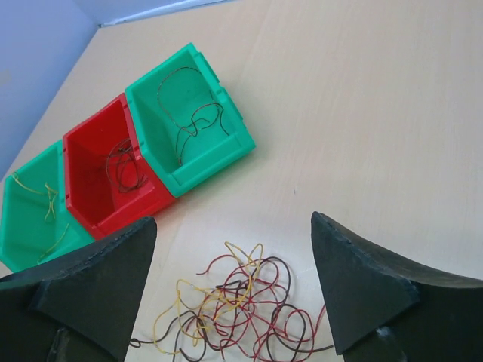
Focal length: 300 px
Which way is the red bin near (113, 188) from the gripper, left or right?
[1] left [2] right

[1]

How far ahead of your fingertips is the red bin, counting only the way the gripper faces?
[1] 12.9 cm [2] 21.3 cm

[2]

